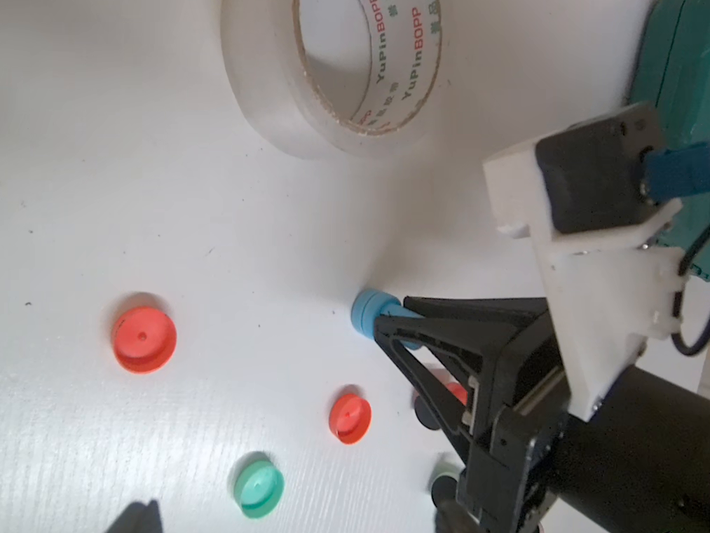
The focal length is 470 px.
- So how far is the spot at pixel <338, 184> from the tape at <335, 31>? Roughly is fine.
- 7 centimeters
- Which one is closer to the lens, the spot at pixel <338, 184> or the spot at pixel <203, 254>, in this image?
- The spot at pixel <203, 254>
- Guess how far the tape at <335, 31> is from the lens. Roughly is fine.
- 23 centimeters
